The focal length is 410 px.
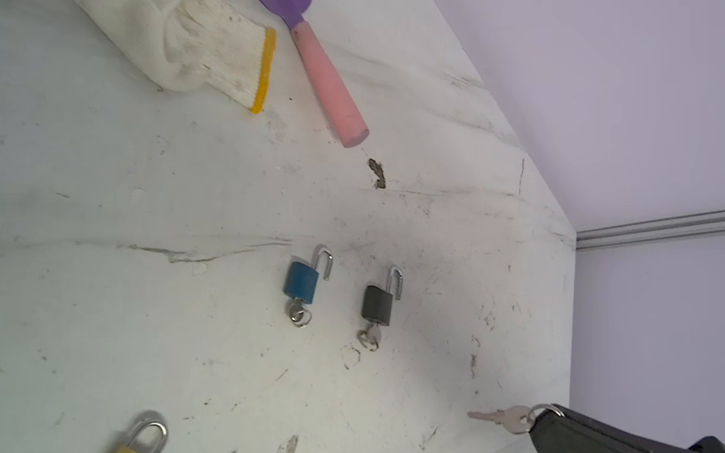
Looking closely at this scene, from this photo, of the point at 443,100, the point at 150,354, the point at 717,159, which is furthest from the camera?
the point at 717,159

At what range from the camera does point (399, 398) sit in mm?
390

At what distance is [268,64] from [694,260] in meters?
0.833

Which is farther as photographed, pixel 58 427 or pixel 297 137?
pixel 297 137

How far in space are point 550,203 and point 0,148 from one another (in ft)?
2.549

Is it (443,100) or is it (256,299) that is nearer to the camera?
(256,299)

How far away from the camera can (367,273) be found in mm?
384

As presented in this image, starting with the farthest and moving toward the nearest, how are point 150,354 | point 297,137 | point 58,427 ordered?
point 297,137, point 150,354, point 58,427

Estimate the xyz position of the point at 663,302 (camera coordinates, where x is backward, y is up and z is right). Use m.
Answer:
(-0.755, -0.134, 0.563)

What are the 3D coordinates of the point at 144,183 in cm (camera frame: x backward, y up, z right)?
(-25.3, 2.4, -13.2)

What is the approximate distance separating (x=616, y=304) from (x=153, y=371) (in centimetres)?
84.9

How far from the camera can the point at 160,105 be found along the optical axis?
26.8 cm

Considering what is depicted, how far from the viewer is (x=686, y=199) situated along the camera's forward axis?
0.748 m

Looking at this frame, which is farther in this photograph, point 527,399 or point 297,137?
point 527,399

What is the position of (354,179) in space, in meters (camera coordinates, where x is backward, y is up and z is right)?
(-0.389, 0.040, -0.008)

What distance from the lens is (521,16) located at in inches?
22.14

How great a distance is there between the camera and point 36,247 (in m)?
0.210

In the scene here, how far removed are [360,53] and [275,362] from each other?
292 millimetres

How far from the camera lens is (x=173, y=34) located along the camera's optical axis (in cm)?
26.6

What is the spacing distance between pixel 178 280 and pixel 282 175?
0.113 metres

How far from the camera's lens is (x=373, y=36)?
1.452 feet

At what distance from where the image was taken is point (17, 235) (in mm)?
205

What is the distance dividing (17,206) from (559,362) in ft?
2.494
